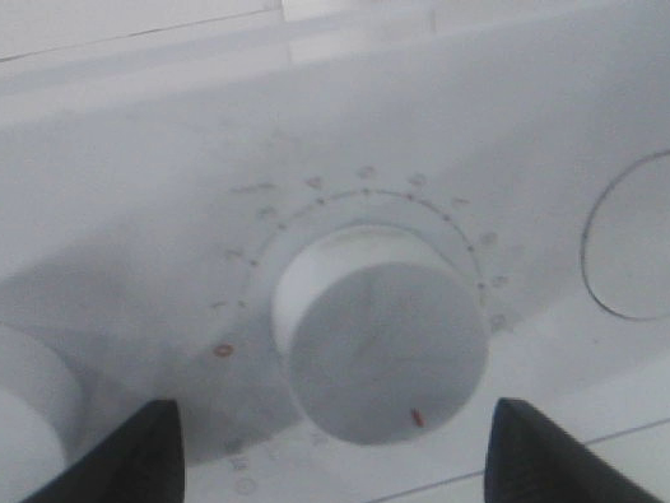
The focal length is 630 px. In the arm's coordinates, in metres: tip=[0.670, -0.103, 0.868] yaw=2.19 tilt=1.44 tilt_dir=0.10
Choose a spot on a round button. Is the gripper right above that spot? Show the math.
Round button: pixel (661, 234)
Where the gripper would land: (384, 432)
Error right in the picture ≈ -0.024 m (measured parallel to the ground, though from here the point appears right of the landing spot)
Error up in the picture ≈ 0.000 m
Picture right, in the arm's axes = (cos(yaw), sin(yaw)) = (cos(2.19), sin(2.19)) = (-0.580, 0.814)
Picture up, in the arm's axes = (-sin(yaw), cos(yaw)) = (-0.814, -0.580)
Move = error right × picture right + error up × picture up = -0.024 × (-0.580, 0.814) + 0.000 × (-0.814, -0.580) = (0.014, -0.020) m
Target = tip + move = (0.670, -0.103) + (0.014, -0.020) = (0.684, -0.123) m
Distance to move = √(0.014² + (-0.020)²) = 0.024 m
Lined up (within 0.02 m)? 0.024 ≥ 0.02, so no
